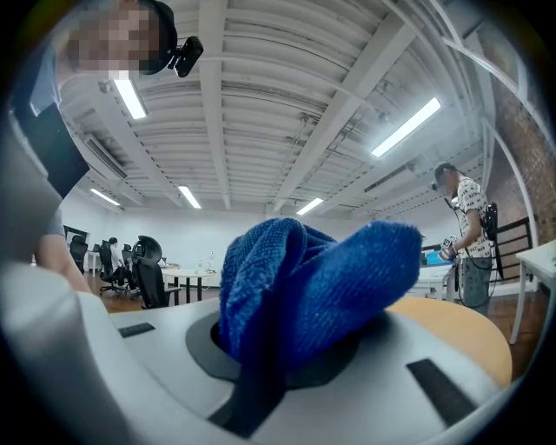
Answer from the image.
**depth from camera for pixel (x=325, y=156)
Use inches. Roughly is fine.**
Roughly 90 in.

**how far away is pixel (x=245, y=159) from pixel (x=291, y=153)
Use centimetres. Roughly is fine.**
Close to 87 cm.

